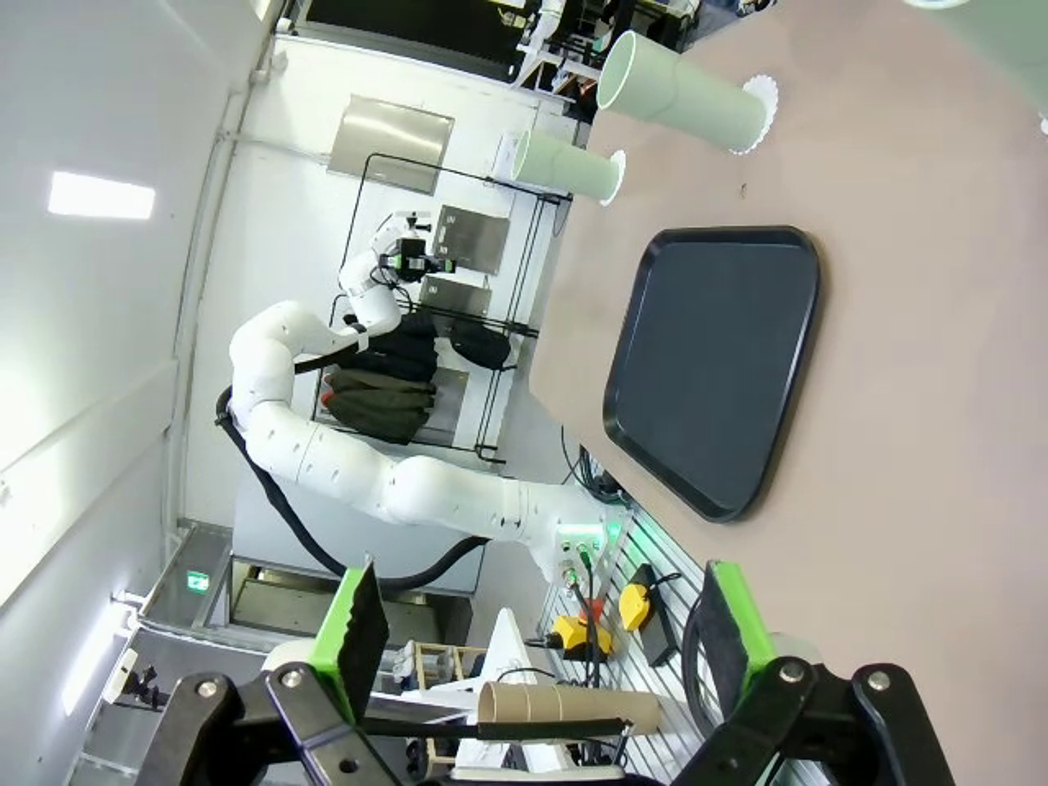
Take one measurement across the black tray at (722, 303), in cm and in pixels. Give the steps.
Actual size ≈ 26.3 cm
Edges: (673, 489), (744, 228)
Apparent size = √((744 - 673)² + (489 - 228)²) = 270 px
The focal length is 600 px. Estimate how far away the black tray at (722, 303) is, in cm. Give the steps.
Distance from the camera = focal length × actual size / apparent size = 600 × 26.3 / 270 = 58.4 cm
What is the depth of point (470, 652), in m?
3.619
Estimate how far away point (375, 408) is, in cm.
405.7
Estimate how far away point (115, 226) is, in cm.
250.3
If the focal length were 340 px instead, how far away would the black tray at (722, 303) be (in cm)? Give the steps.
Distance from the camera = focal length × actual size / apparent size = 340 × 26.3 / 270 = 33.1 cm
